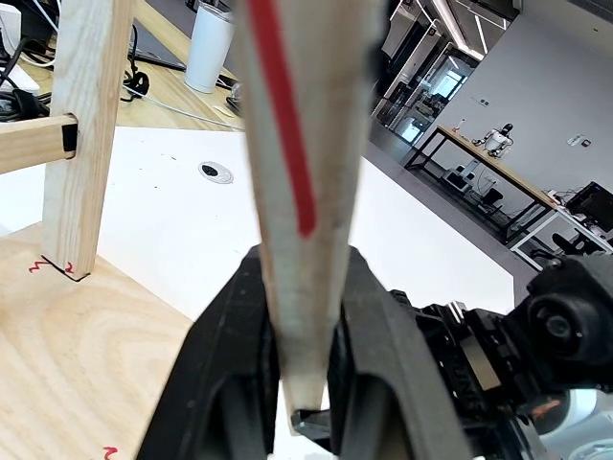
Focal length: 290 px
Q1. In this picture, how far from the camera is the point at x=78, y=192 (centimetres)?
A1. I'd say 19.9 centimetres.

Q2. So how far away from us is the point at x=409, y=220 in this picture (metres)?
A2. I'd estimate 0.765 metres.

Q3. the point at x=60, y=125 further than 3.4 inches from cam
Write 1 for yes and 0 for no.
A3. 1

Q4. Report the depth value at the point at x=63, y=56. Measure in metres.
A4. 0.168 metres, roughly.

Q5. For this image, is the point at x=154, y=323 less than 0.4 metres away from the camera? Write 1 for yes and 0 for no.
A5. 1

